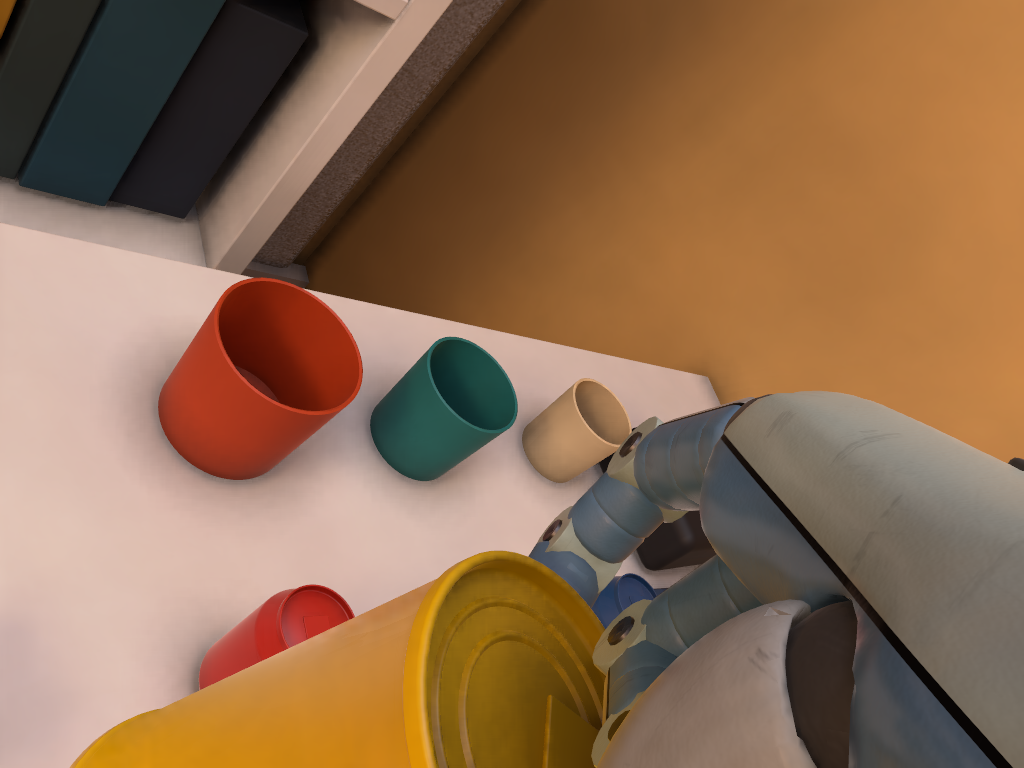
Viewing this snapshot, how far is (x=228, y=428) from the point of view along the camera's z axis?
1.707 ft

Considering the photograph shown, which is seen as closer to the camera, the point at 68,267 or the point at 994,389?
the point at 68,267

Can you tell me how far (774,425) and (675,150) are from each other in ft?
3.610

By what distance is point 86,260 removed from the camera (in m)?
0.583

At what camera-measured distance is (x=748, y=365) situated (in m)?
1.036

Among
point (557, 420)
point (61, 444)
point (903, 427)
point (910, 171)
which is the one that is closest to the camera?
point (903, 427)

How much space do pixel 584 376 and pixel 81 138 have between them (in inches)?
18.97

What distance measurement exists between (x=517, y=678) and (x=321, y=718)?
0.094ft

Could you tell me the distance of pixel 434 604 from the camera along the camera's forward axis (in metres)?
0.120

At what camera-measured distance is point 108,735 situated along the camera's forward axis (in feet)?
0.548

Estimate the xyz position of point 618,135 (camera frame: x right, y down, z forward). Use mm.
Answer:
(143, -333, 1223)

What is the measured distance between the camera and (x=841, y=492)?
0.085 meters

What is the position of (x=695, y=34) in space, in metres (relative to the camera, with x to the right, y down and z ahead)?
(0.231, -0.440, 1.148)

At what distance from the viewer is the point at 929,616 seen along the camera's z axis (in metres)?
0.065

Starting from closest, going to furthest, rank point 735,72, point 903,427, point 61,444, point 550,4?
1. point 903,427
2. point 61,444
3. point 735,72
4. point 550,4

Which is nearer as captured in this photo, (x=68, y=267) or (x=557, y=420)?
(x=68, y=267)

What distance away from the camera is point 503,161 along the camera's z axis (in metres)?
1.387

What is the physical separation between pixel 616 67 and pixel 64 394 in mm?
930

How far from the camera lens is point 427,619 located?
0.387 ft

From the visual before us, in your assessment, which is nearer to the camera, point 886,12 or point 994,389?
point 994,389

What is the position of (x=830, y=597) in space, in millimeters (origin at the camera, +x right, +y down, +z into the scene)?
(28, 19, 81)

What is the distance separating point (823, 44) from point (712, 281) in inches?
11.29
